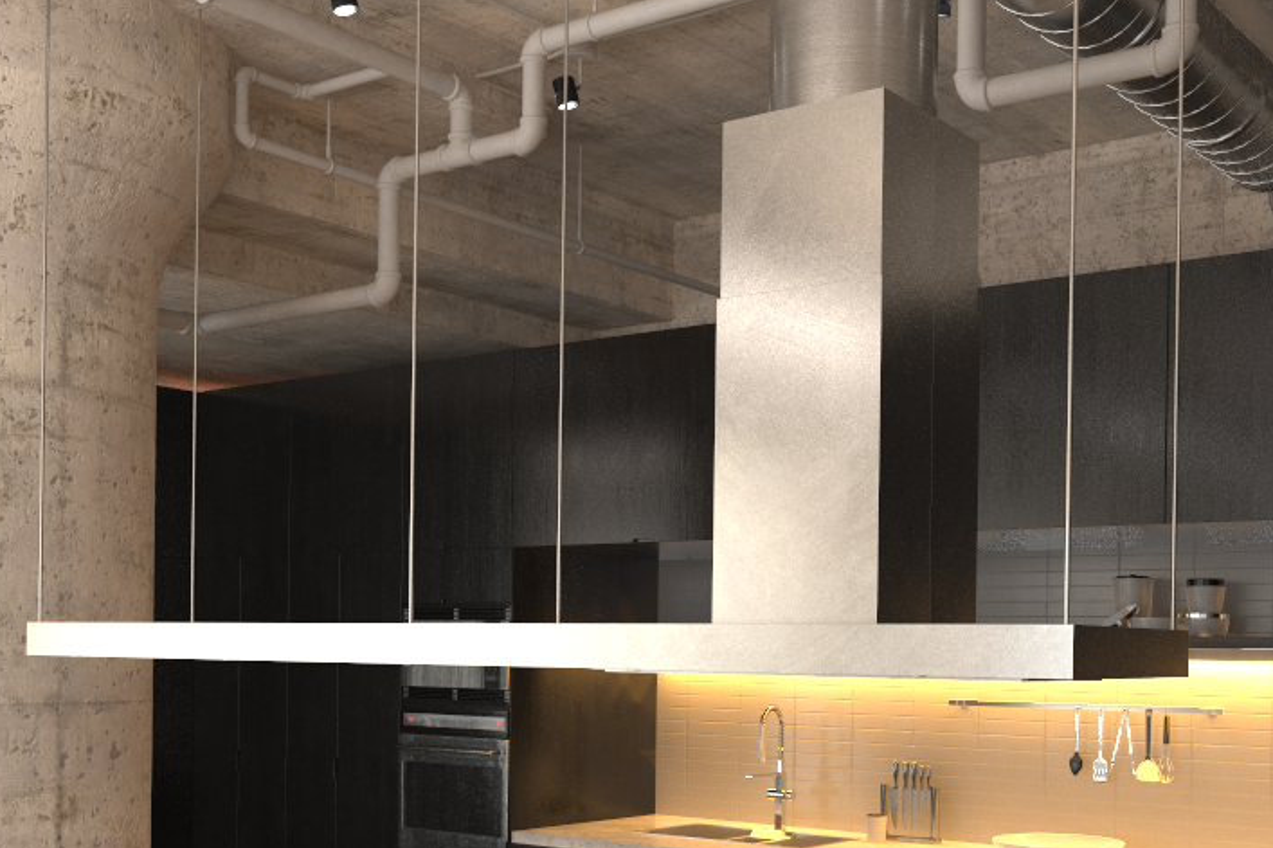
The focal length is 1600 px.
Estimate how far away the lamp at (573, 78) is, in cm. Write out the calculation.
Endpoints: (582, 43), (561, 111)
Physical size ≈ 23.9 cm
Apparent size = sqrt((582 - 561)^2 + (111 - 43)^2) = 71 px
Depth = focal length * physical size / apparent size = 1600 * 23.9 / 71 = 538.6 cm
